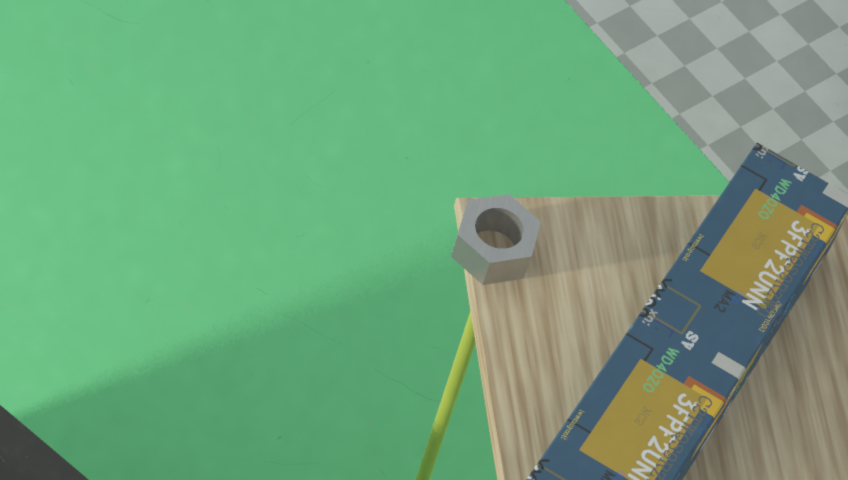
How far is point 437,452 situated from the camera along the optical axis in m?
1.339

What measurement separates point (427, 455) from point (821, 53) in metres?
1.213

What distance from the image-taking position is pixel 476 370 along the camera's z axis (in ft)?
4.888

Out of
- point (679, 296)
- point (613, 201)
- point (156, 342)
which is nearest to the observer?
point (679, 296)

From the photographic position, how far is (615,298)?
1.186 metres

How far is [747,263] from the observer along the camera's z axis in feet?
3.792

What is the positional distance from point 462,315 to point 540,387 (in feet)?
1.163

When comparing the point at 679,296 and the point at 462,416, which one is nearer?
the point at 679,296

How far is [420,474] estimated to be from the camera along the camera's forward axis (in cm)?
135.7

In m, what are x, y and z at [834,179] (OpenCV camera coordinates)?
(0.349, -0.051, 2.396)

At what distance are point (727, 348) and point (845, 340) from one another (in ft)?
0.279

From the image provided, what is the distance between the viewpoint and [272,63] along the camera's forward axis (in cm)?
158.3

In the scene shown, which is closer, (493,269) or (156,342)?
(493,269)

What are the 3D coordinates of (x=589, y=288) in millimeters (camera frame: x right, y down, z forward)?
(70, 20, 1187)

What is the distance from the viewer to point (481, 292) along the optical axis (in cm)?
117.7

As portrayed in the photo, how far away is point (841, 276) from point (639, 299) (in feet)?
0.303

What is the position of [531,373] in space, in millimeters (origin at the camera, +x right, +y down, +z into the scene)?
(44, 55, 1158)

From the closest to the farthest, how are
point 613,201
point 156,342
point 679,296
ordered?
point 679,296, point 613,201, point 156,342

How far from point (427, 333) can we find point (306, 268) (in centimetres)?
7.4

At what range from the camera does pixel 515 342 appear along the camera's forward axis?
3.824ft

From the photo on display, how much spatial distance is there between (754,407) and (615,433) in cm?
9.2

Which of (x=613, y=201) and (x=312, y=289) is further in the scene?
(x=312, y=289)

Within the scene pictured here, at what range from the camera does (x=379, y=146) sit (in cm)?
156.2
